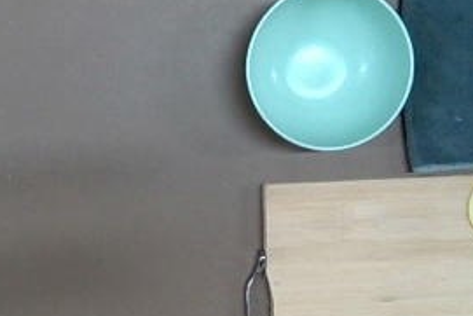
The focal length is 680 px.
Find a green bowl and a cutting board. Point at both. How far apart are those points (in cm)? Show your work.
Green bowl: pixel (330, 54), depth ≈ 57.5 cm
Cutting board: pixel (404, 311), depth ≈ 59.4 cm
Difference in the image plane ≈ 23.5 cm
Depth difference = 59.4 - 57.5 = 1.9 cm
Total distance = √(difference in the image plane² + depth difference²) = √(23.5² + 1.9²) = 23.6 cm
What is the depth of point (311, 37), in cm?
57.1
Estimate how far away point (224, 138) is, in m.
0.595
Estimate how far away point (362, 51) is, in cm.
56.5
